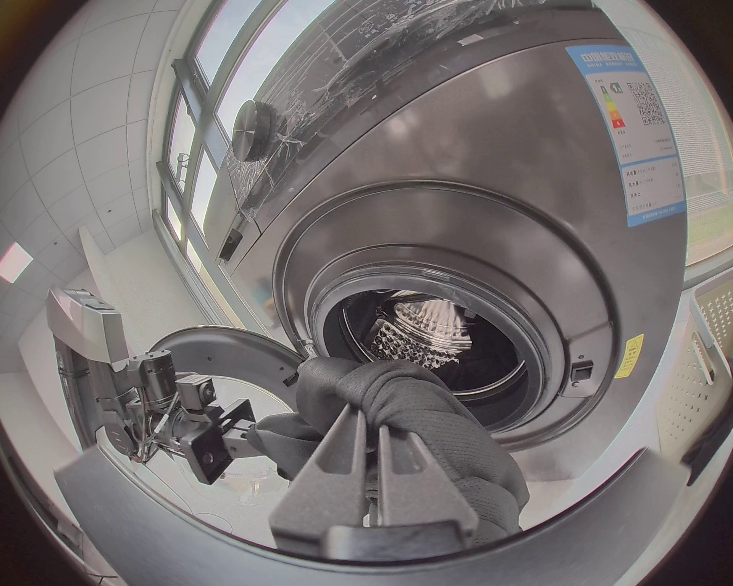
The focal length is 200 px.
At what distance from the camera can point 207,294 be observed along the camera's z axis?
2.726 meters

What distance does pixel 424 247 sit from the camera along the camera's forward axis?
14.8 centimetres

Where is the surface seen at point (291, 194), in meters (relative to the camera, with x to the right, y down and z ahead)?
(-0.068, -0.090, 0.164)

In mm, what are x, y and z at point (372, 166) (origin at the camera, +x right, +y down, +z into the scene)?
(5, -87, 122)

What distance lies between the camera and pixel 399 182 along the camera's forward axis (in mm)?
122

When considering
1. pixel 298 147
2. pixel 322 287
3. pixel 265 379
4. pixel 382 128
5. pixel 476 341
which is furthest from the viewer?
pixel 476 341

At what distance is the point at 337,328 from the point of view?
0.338 metres

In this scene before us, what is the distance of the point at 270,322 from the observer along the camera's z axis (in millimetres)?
360

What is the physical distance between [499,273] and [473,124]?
0.331ft

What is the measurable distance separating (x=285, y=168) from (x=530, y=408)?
36.4 centimetres

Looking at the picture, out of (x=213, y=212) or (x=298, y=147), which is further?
(x=213, y=212)

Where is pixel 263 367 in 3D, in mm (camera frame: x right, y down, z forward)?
(-176, 129, 306)

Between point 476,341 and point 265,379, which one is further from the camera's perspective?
point 476,341

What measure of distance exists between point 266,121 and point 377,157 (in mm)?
112

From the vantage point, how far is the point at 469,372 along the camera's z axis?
0.420m

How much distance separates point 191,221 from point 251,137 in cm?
289.9

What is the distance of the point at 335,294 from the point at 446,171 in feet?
0.541

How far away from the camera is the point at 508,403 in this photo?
22.7 cm

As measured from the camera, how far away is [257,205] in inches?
7.48

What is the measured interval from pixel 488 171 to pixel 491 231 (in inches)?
1.52

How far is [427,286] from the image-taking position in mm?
160

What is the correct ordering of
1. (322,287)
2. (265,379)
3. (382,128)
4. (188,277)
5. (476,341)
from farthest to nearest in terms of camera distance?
(188,277)
(476,341)
(265,379)
(322,287)
(382,128)

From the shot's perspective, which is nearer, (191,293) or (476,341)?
(476,341)
